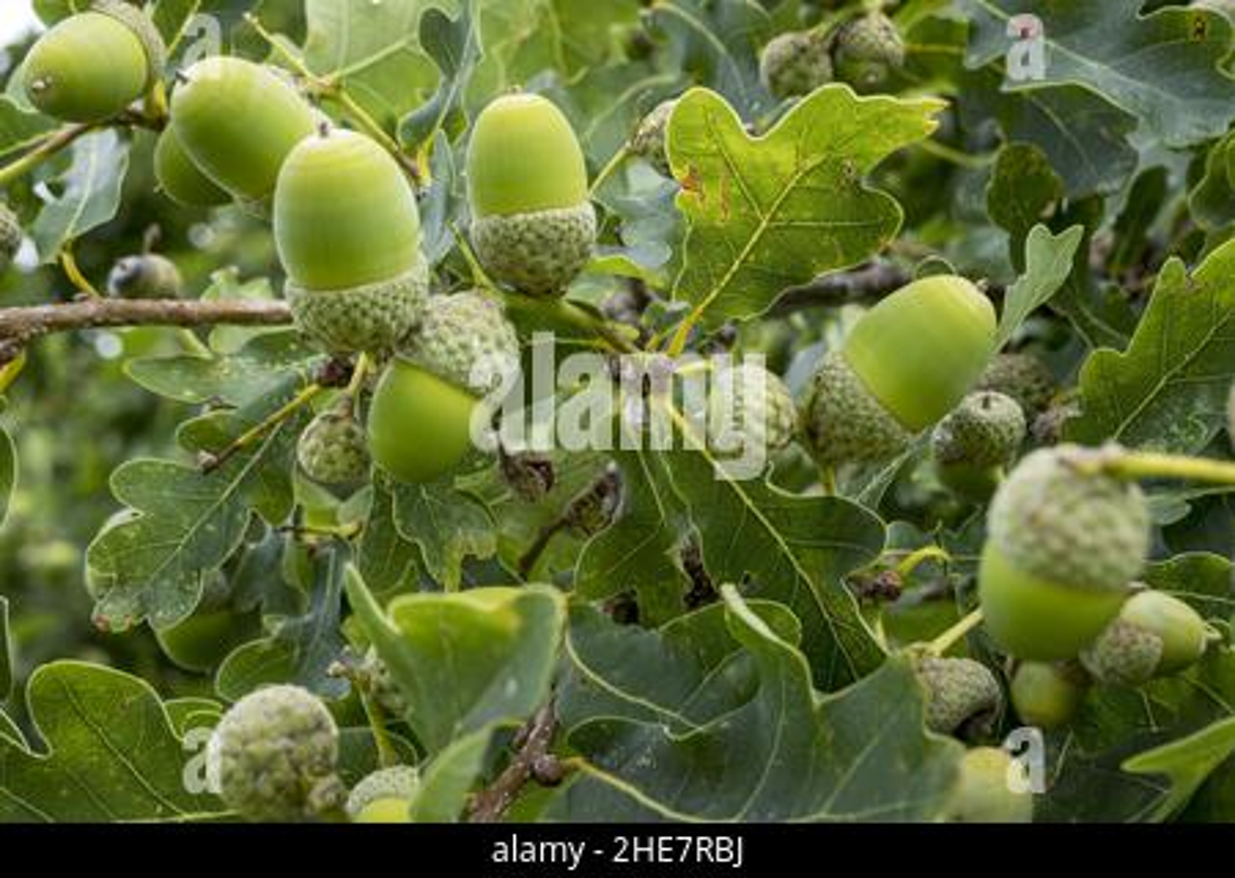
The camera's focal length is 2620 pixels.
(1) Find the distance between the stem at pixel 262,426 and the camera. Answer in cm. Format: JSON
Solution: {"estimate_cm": 38.0}
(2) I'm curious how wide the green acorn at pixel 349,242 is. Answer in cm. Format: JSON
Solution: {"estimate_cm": 1.7}
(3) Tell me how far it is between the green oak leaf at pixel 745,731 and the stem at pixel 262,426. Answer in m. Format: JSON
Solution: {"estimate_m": 0.105}
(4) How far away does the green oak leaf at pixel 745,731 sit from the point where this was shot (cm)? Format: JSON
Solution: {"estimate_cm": 30.8}
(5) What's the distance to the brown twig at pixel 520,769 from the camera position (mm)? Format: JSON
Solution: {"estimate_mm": 316}
